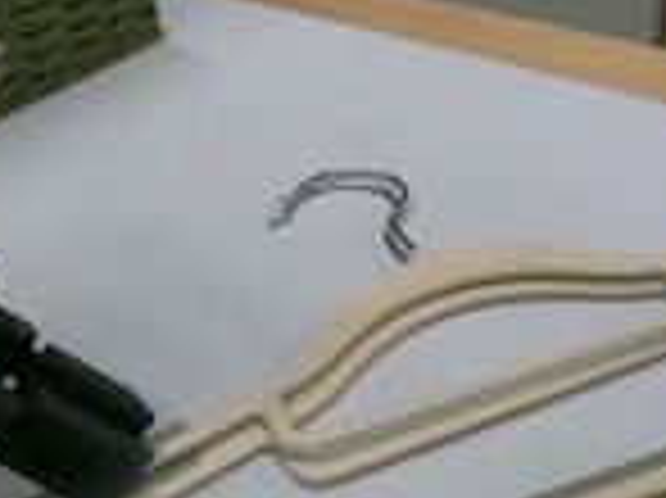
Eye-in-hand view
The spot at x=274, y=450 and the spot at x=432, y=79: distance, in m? About 0.252 metres
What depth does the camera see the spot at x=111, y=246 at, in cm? About 39.5 centimetres
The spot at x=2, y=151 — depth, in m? About 0.470 metres
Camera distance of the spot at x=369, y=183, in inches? About 16.5 inches
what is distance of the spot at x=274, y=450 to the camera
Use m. About 0.298 metres
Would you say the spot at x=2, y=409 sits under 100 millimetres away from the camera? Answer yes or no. No
